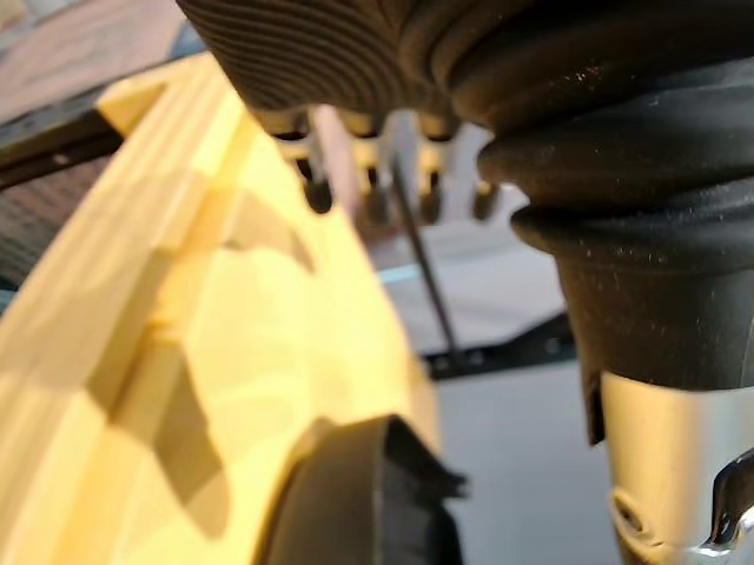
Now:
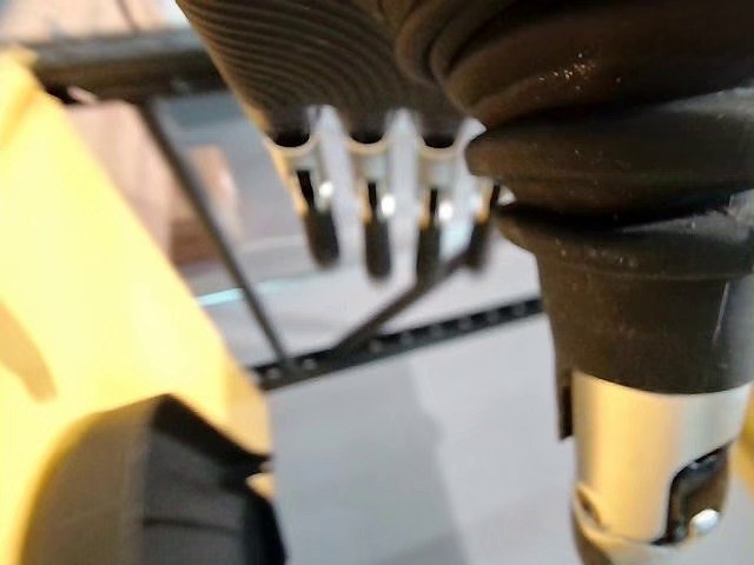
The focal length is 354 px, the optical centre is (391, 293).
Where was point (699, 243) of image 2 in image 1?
on the gripper
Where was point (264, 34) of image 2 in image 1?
on the gripper
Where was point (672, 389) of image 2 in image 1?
on the gripper
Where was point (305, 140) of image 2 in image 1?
on the gripper
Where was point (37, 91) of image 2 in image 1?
hidden
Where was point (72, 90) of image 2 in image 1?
hidden
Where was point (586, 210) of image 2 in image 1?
on the gripper
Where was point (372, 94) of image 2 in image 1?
on the gripper
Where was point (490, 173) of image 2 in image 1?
on the gripper
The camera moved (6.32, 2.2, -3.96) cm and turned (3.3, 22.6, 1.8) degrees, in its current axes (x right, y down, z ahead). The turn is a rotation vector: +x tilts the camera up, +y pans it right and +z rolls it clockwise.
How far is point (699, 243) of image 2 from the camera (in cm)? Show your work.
Same point in image 1: it moves with the camera, so can't triangulate
Estimated depth ~ 5.2 cm
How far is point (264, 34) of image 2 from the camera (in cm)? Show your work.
Same point in image 1: it moves with the camera, so can't triangulate
Estimated depth ~ 6.6 cm
